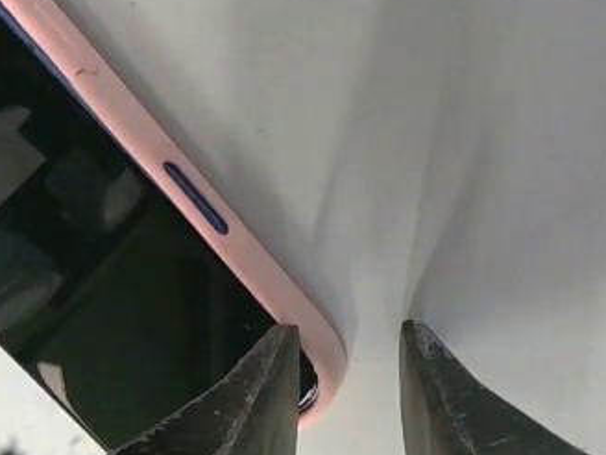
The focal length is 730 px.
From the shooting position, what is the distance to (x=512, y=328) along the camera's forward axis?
14.3cm

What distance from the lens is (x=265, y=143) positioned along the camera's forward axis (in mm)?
154

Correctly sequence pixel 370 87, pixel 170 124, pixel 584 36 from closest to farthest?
1. pixel 584 36
2. pixel 370 87
3. pixel 170 124

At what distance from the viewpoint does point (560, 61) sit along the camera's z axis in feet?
0.402

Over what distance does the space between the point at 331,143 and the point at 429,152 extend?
0.067 ft

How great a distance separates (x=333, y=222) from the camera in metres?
0.153

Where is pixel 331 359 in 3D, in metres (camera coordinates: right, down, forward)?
(0.006, 0.029, 0.163)

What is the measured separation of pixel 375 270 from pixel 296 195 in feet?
0.076

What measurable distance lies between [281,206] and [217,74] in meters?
0.030

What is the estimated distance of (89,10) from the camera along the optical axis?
0.162m

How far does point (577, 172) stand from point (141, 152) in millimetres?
86

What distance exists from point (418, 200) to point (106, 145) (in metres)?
0.066

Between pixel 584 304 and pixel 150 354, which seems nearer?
pixel 584 304

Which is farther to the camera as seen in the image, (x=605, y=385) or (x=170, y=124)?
(x=170, y=124)

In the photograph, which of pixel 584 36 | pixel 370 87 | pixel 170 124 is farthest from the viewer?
pixel 170 124

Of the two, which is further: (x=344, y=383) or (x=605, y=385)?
(x=344, y=383)

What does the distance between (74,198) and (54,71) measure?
2.8cm

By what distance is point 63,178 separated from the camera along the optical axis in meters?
0.165

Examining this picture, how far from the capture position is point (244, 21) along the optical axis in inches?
5.77

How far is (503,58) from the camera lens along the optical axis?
0.127 m

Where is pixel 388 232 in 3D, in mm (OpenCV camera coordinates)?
(17, 1, 148)

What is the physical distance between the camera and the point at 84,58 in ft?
0.518

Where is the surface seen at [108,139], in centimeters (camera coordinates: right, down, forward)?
(-4.0, -1.8, 15.5)
